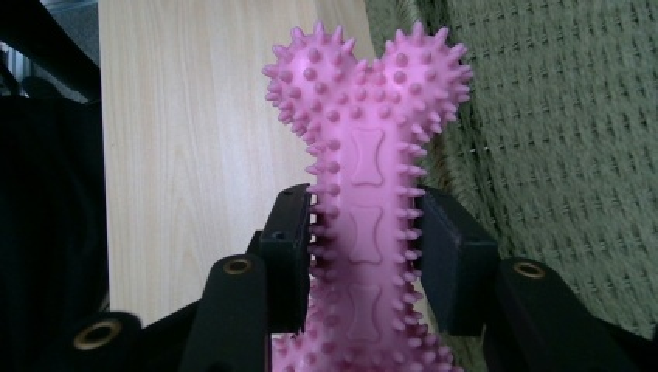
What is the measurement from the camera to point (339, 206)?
0.077 meters

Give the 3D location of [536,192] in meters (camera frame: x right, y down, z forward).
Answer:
(0.142, 0.005, 0.230)

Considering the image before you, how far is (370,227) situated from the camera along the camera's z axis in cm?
7.5

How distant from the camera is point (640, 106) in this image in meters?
0.229

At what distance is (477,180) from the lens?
9.30 inches

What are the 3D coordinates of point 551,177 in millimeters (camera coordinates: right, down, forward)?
(153, -6, 230)

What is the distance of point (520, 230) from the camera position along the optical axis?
0.746 ft

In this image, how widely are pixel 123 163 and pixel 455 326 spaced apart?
0.976 ft

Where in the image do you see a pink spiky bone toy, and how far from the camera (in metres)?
(365, 169), 0.076 metres

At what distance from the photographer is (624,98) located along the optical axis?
0.232m

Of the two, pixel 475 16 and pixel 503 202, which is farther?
pixel 475 16

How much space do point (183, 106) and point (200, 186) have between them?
2.88 inches

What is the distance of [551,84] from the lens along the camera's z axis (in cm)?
24.0

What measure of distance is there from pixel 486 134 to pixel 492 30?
0.082m

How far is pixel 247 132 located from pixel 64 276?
0.245 m

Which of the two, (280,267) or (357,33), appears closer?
(280,267)

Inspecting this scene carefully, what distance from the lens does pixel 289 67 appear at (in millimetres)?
80
